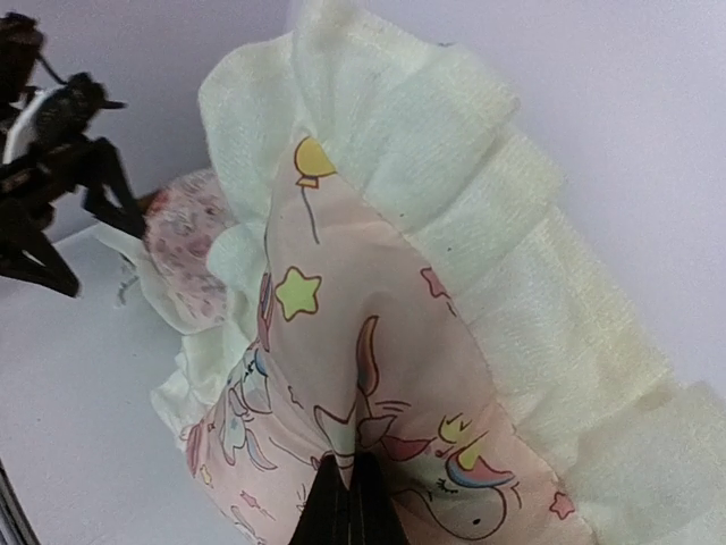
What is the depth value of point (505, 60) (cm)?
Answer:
43.3 cm
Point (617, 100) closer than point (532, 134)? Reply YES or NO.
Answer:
YES
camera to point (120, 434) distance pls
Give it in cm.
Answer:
41.3 cm
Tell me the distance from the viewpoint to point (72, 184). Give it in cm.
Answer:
25.8 cm
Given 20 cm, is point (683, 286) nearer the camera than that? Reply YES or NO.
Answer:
NO
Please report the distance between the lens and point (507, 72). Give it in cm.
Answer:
43.8 cm
